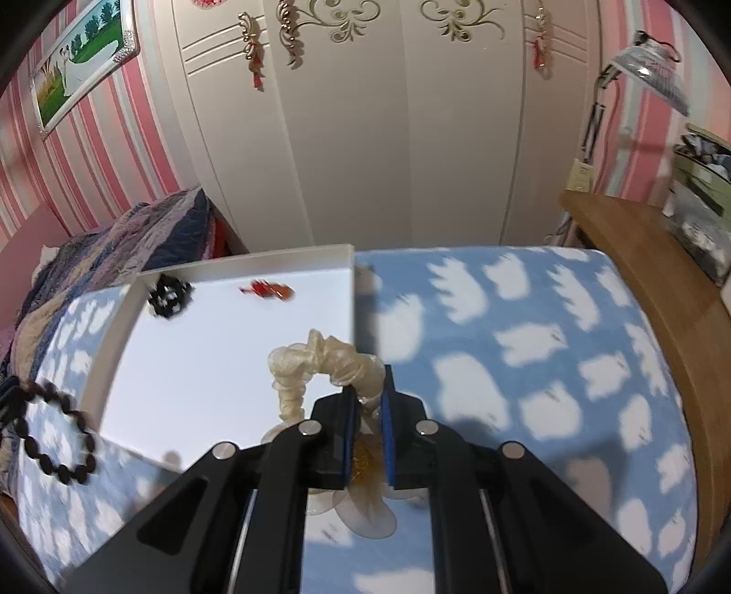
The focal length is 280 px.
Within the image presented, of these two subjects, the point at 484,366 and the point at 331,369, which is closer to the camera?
the point at 331,369

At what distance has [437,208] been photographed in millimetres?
1022

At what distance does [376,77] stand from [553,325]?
32.87 inches

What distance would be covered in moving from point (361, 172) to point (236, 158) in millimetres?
458

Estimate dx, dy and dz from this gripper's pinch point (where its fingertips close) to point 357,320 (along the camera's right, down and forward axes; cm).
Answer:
(-1.0, -1.7, 14.4)

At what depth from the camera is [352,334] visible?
23.3 cm

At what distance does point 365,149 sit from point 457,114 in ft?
1.105

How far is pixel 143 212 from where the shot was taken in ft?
3.385

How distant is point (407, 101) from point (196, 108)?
714 millimetres

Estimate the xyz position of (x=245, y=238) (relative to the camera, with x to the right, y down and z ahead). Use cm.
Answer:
(-51.1, -26.3, 109.7)

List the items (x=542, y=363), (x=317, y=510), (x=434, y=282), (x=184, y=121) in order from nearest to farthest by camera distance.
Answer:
(x=317, y=510)
(x=542, y=363)
(x=434, y=282)
(x=184, y=121)

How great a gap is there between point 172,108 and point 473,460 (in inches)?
73.96

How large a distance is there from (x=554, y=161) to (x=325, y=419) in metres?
1.193

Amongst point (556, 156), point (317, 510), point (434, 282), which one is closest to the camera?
point (317, 510)

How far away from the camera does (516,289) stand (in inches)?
10.76

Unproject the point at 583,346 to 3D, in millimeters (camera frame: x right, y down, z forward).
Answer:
(219, 47, 218)

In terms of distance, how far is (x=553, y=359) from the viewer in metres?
0.216

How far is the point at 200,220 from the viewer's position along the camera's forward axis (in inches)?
35.04

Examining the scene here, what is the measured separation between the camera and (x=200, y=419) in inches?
8.36

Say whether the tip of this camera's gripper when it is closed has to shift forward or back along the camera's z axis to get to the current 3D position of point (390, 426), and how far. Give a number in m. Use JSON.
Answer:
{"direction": "back", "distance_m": 0.049}

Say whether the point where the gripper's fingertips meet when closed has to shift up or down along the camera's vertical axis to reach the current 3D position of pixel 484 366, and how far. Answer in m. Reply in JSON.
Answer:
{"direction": "down", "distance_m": 0.021}

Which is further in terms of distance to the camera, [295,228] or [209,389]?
[295,228]

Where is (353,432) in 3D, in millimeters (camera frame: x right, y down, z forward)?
(-4, 42, 82)

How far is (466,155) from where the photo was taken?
84.7 cm

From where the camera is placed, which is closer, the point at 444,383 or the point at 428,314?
the point at 444,383

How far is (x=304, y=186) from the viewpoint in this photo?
0.945m

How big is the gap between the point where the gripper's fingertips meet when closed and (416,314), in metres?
0.148
